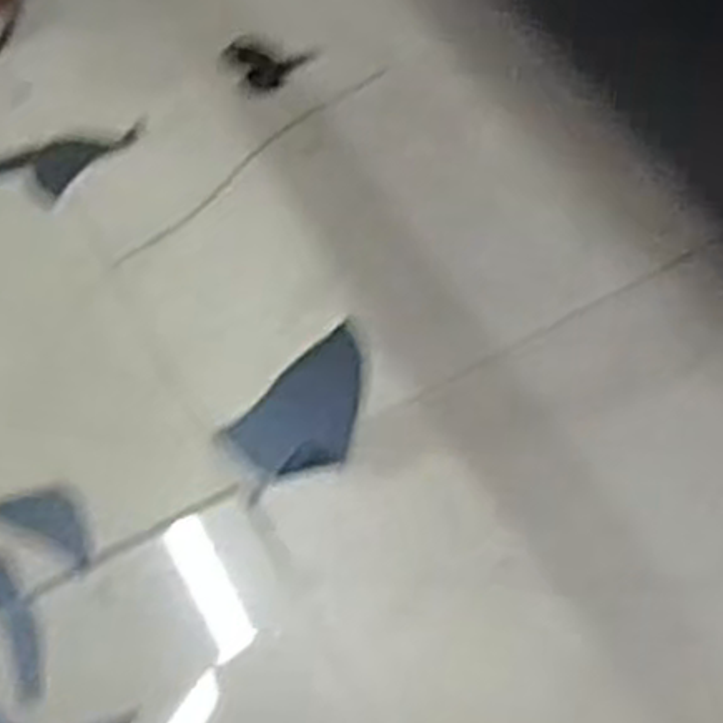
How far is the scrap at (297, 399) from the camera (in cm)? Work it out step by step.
Opposite edges: (357, 337), (235, 460)
Real span ≈ 12.7 cm
Apparent span = √((357 − 235)² + (460 − 337)²) = 173 px
Focal length ≈ 1230 px
Depth = focal length × real span / apparent span = 1230 × 12.7 / 173 = 90.3 cm
